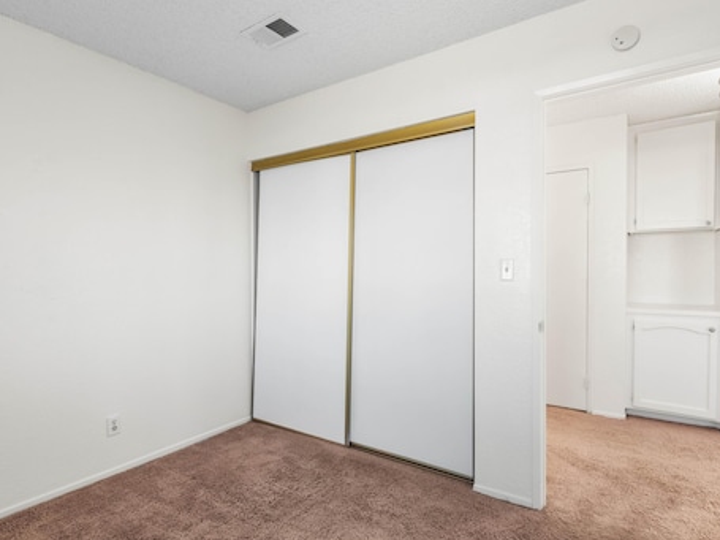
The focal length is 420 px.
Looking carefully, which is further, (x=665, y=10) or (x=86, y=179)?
(x=86, y=179)

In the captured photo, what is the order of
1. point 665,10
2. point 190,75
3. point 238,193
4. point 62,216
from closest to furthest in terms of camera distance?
point 665,10
point 62,216
point 190,75
point 238,193

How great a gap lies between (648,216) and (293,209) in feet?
9.88

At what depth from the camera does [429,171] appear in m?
2.56

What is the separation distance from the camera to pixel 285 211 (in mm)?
3226

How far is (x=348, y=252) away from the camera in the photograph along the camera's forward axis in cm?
288

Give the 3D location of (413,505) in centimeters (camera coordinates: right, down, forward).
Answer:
(27, 120, 215)

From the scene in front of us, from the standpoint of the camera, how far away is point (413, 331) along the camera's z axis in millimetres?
2625

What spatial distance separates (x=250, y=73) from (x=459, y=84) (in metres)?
1.32

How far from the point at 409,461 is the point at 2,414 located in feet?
7.18

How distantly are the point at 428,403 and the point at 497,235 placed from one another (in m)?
1.09

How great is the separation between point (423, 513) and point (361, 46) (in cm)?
250

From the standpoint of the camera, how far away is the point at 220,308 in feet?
10.4

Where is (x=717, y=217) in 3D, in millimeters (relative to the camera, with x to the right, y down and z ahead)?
(2836, -412, 3414)

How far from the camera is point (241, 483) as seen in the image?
2373 millimetres

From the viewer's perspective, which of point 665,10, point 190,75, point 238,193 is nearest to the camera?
point 665,10

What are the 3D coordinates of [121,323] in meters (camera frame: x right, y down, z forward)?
(-1.45, 0.33, 2.54)

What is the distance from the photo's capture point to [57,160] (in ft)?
7.44

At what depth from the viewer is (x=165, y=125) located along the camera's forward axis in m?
2.79

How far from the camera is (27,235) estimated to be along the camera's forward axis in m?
2.15

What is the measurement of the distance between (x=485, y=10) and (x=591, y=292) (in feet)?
8.17

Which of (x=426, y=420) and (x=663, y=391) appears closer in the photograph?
(x=426, y=420)
